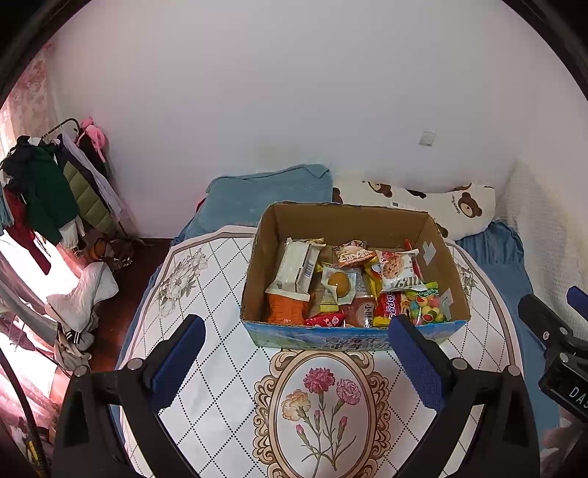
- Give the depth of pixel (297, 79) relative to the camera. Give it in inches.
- The depth is 33.1 inches.
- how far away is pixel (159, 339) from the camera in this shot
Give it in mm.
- Close to 354 millimetres.
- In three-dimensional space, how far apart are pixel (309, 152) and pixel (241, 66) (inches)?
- Straight line: 22.9 inches.
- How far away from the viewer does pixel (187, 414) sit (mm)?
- Roughly 261 millimetres.
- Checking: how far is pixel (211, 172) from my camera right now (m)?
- Roughly 1.268 metres.
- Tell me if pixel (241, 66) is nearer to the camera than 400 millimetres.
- No
